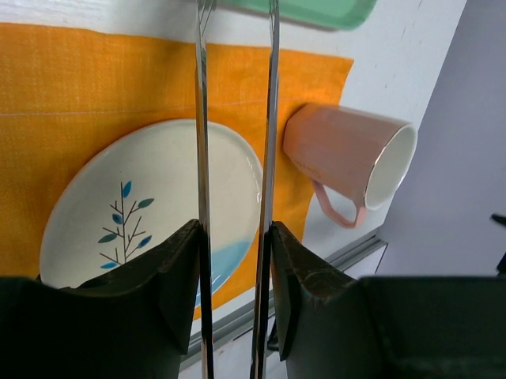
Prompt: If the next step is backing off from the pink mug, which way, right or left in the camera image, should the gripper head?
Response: left

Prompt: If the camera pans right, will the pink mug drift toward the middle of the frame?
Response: yes

